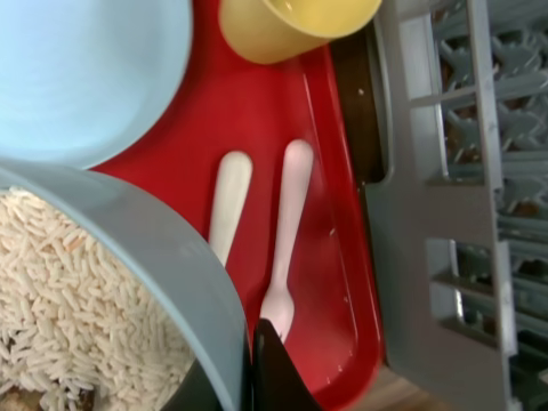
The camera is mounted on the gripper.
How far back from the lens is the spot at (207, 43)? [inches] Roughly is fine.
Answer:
9in
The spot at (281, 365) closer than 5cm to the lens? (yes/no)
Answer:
No
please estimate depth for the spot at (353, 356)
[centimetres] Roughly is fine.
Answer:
30cm
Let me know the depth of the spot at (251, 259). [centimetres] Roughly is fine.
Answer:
26cm
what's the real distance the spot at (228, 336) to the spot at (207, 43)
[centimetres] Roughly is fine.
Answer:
21cm
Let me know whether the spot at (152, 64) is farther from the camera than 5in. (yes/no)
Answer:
Yes
